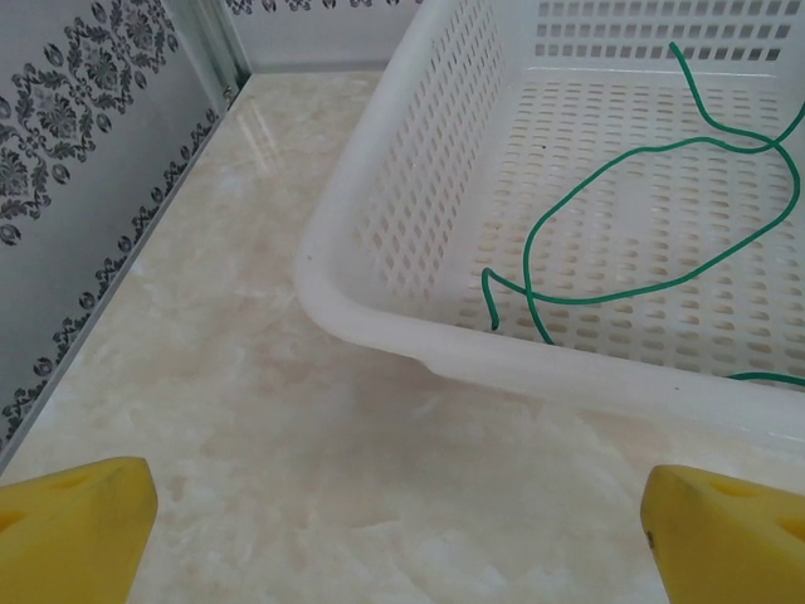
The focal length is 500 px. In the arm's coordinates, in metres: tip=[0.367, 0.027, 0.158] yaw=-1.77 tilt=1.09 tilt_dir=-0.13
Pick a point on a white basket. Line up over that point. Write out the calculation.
White basket: pixel (505, 100)
Spot straight below the gripper: (438, 585)
Offset right in the image: about 0.065 m
Offset up in the image: about 0.314 m
Image right, in the arm's axes = (cos(yaw), sin(yaw)) = (cos(-1.77), sin(-1.77)) = (-0.198, -0.980)
Image up, in the arm's axes = (-sin(yaw), cos(yaw)) = (0.980, -0.198)
Move = offset right * image right + offset up * image up = 0.065 * (-0.198, -0.980) + 0.314 * (0.980, -0.198) = (0.295, -0.126) m
Target = tip + move = (0.367, 0.027) + (0.295, -0.126) = (0.662, -0.099) m
Length of the move = sqrt(0.295^2 + (-0.126)^2) = 0.321 m
Lined up before the move (within 0.02 m)? 0.321 >= 0.02, so no
